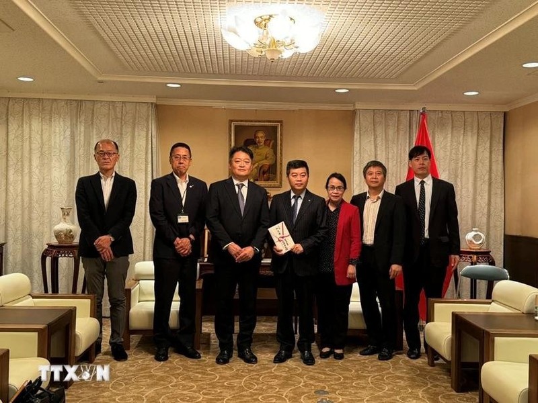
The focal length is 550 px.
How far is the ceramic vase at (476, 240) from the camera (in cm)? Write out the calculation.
Edges: (475, 228), (475, 249)
Real span ~ 23.3 cm
Apparent span = 249 - 228 = 21 px
Distance = focal length * real span / apparent span = 550 * 23.3 / 21 = 610.2 cm
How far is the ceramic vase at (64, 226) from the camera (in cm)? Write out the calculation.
Edges: (64, 206), (64, 244)
Real span ~ 40.1 cm
Apparent span = 244 - 206 = 38 px
Distance = focal length * real span / apparent span = 550 * 40.1 / 38 = 580.4 cm
